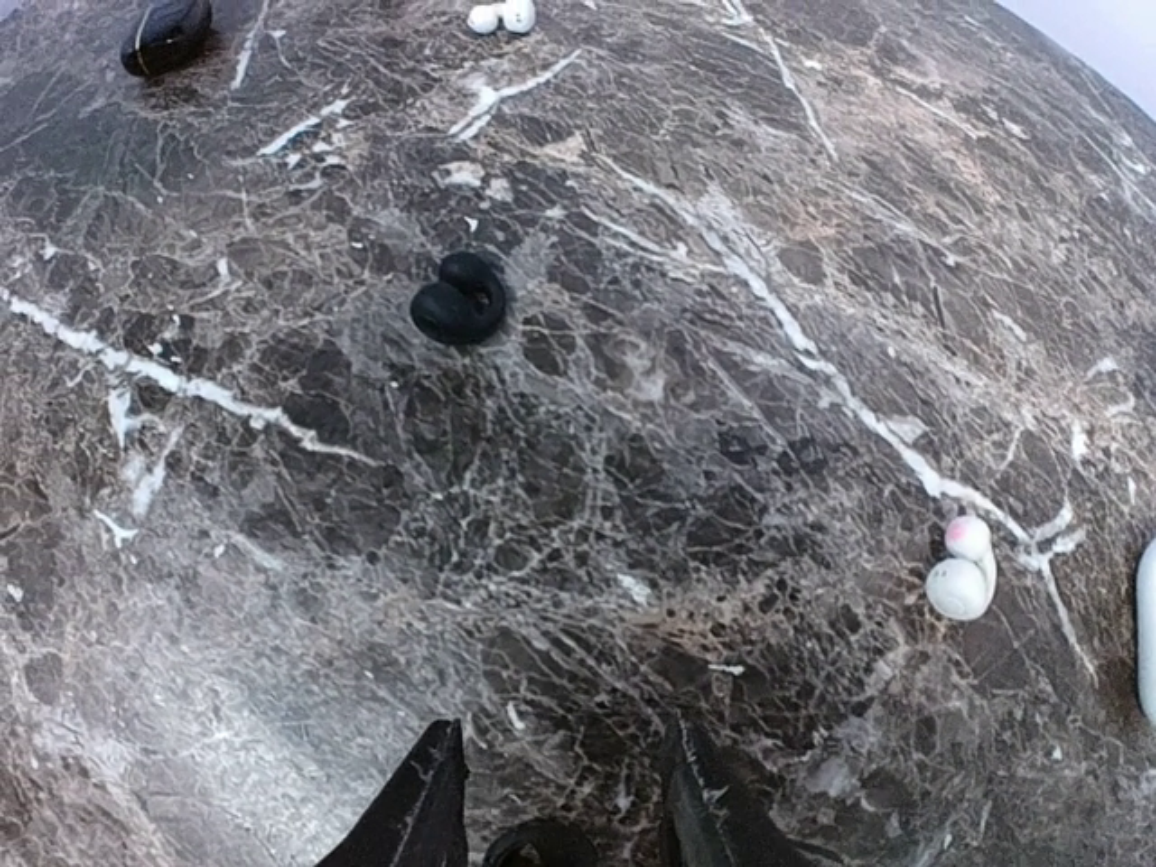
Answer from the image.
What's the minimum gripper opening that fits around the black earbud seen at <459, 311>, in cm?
2.1 cm
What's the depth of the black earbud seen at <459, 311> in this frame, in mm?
157 mm
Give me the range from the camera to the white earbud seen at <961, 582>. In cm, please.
12.9 cm
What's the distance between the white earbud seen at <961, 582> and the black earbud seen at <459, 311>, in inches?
5.7 in
